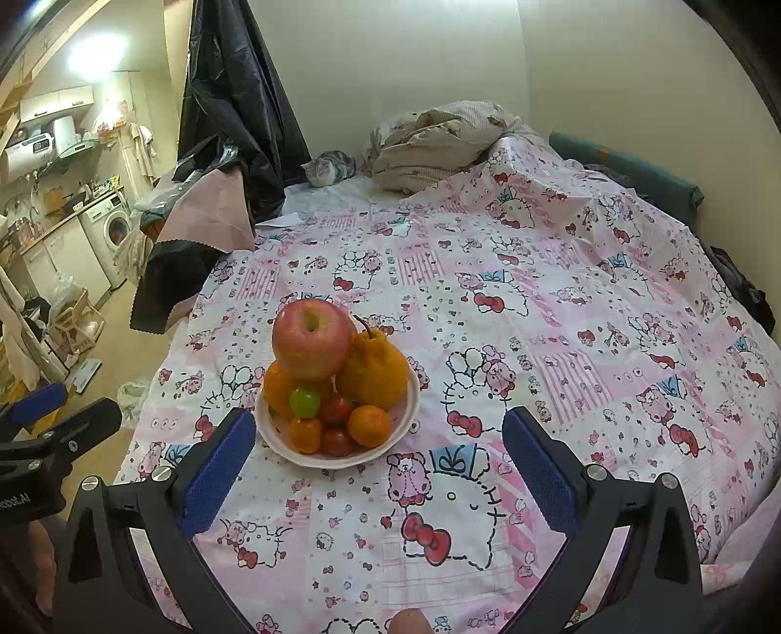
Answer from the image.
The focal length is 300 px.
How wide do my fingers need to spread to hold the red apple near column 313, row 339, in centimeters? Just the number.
7.8
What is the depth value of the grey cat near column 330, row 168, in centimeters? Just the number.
121.0
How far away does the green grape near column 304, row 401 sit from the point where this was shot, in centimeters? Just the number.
29.0
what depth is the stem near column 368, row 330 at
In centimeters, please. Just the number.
31.7
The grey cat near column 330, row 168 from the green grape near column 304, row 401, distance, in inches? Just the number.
47.6
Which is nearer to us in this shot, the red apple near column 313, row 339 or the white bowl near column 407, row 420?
red apple
